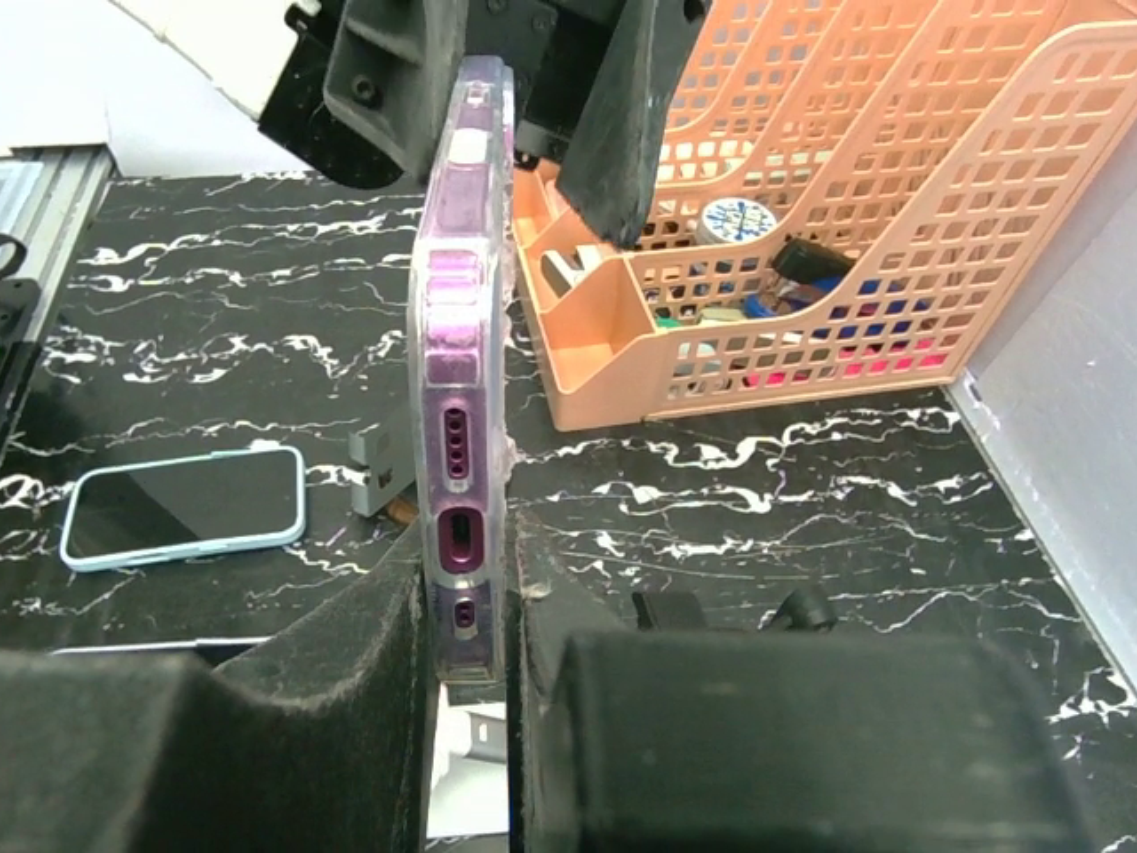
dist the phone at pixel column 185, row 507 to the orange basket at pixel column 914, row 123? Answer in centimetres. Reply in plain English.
The segment joining the phone at pixel column 185, row 507 and the orange basket at pixel column 914, row 123 has a length of 54.5 cm.
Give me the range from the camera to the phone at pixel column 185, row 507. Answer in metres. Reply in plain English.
Seen from the camera, the phone at pixel column 185, row 507 lies at a depth of 0.508 m.
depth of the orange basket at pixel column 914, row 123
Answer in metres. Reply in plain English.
The camera is separated from the orange basket at pixel column 914, row 123 by 0.506 m.
